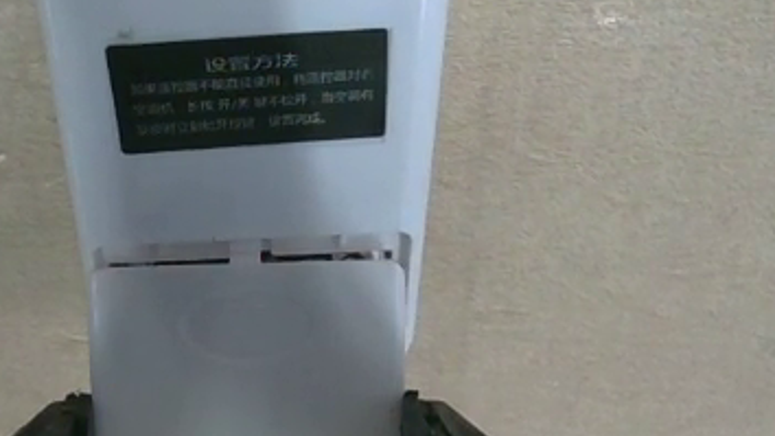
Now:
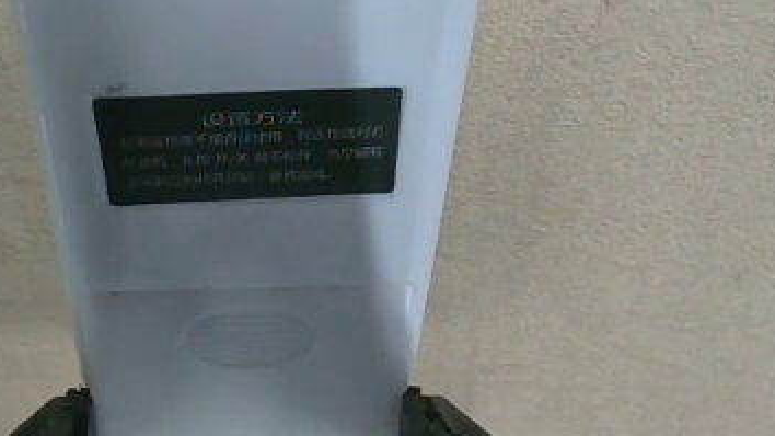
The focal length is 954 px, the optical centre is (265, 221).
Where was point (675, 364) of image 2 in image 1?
[665, 317]
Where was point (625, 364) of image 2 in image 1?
[616, 315]
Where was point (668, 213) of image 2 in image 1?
[660, 144]
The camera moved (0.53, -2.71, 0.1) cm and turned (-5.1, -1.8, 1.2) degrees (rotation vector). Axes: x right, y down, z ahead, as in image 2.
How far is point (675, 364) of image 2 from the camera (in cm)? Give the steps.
Match in image 1: (665, 317)
Lens distortion: small
Without the rotation = (665, 317) rotated by (5.1, 1.8, -1.2) degrees = (700, 224)
Disparity in y = 224 - 364 = -140 px
Pixels from centre = 224 - 221 = 3 px
Depth = (focal length · move down - pixels from centre · move ahead) / disparity = (954 · (-2.71) - 3 · 0.1) / (-140) = (-2585.34 - 0.3) / (-140) = -2585.64 / (-140) = 18.5 cm
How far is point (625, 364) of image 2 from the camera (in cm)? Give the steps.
Match in image 1: (616, 315)
Lens distortion: small
Without the rotation = (616, 315) rotated by (5.1, 1.8, -1.2) degrees = (650, 223)
Disparity in y = 223 - 364 = -141 px
Pixels from centre = 223 - 221 = 2 px
Depth = (focal length · move down - pixels from centre · move ahead) / disparity = (954 · (-2.71) - 2 · 0.1) / (-141) = (-2585.34 - 0.2) / (-141) = -2585.54 / (-141) = 18.3 cm
